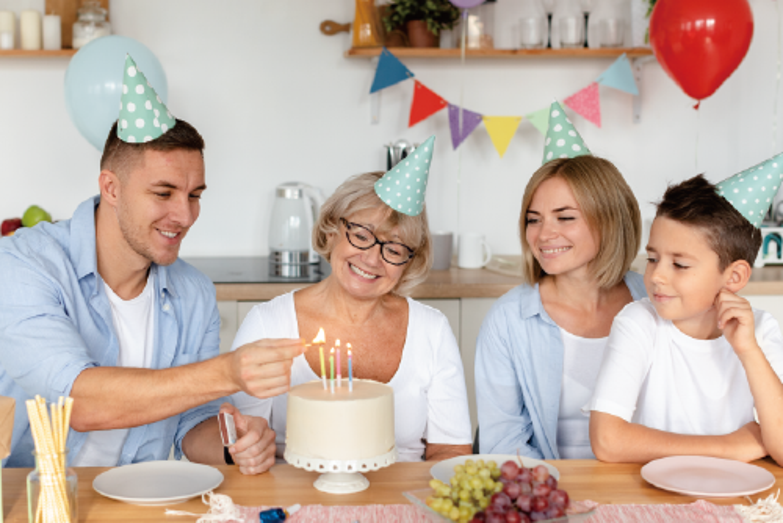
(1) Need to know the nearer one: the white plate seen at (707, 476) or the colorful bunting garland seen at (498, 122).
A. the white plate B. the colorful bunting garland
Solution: A
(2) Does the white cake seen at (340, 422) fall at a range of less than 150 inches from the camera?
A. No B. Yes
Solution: B
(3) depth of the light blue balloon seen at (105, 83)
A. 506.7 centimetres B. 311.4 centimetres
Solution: B
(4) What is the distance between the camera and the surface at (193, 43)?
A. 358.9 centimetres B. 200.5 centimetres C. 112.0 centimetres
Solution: A
